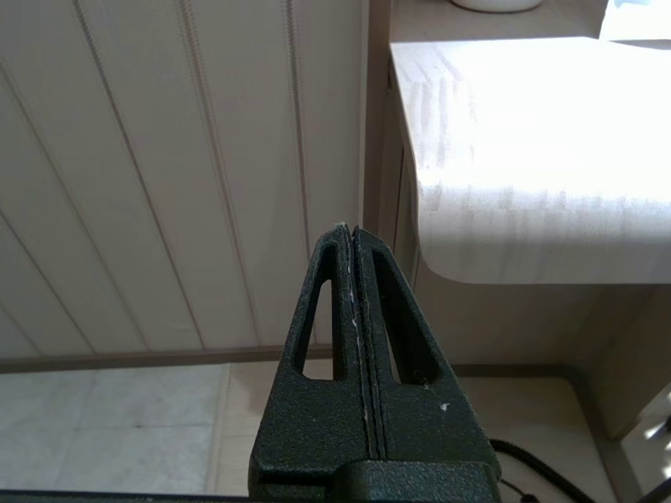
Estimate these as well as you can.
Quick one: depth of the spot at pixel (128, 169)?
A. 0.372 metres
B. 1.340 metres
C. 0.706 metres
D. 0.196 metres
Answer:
C
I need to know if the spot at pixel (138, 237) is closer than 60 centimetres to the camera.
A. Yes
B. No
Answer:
B
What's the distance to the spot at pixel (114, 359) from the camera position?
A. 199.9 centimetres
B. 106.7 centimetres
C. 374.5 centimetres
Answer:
B
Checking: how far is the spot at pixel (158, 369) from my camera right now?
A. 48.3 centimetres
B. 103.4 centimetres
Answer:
B
